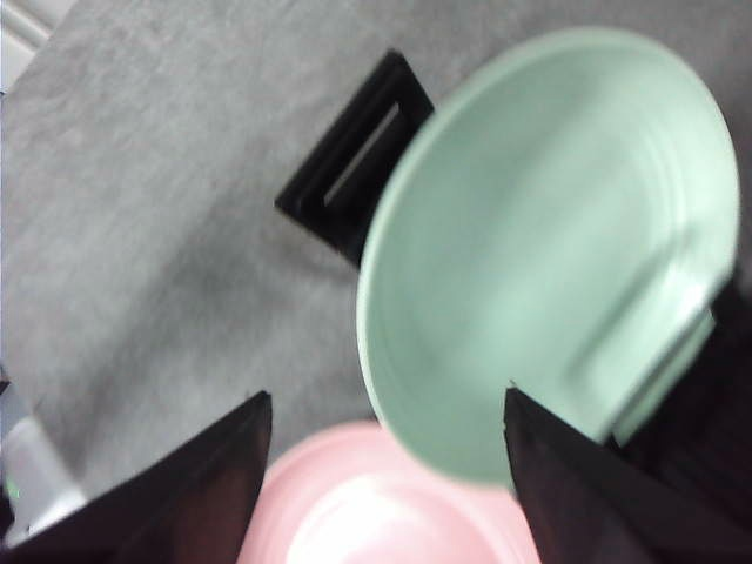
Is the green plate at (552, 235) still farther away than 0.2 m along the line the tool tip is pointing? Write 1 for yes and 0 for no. 0
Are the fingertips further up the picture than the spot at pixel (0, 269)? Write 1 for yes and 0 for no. 0
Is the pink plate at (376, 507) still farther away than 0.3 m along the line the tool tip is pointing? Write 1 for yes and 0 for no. 0
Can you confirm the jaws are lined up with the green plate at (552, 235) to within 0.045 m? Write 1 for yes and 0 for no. 0
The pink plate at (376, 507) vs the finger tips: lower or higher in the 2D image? lower
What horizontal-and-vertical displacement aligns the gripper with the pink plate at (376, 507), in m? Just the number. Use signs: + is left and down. 0.006, 0.177
